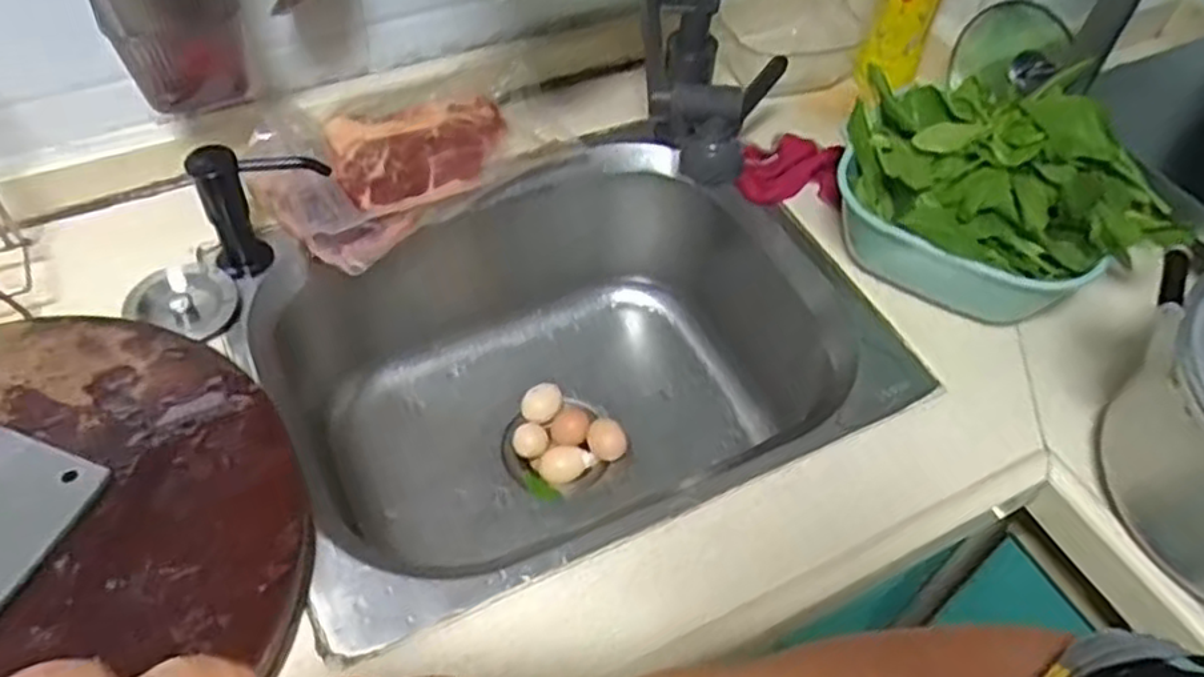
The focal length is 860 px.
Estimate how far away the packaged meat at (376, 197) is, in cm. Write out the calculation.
Edge pixels: (246, 178), (493, 155)
True size ≈ 23.5 cm
Apparent size = √((493 − 246)² + (178 − 155)²) = 248 px
Distance = focal length × true size / apparent size = 860 × 23.5 / 248 = 81.5 cm
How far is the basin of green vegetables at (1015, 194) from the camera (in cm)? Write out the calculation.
Edge pixels: (843, 227), (1192, 227)
True size ≈ 29.8 cm
Apparent size = 1192 − 843 = 349 px
Distance = focal length × true size / apparent size = 860 × 29.8 / 349 = 73.4 cm
